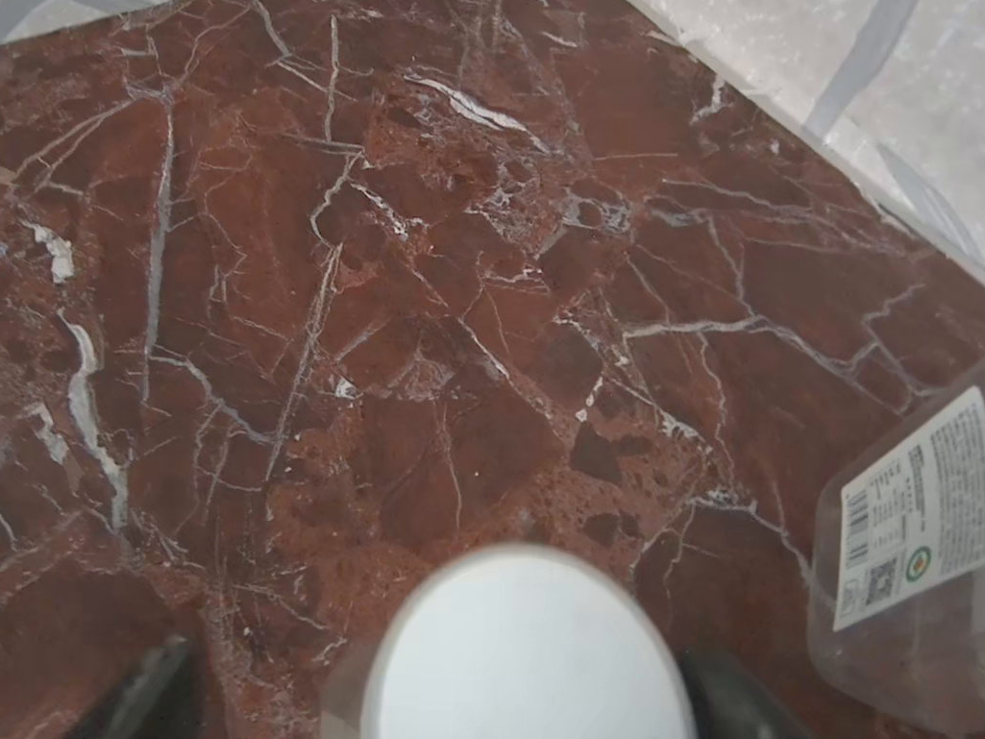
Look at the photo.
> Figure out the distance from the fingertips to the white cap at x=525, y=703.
25 millimeters.
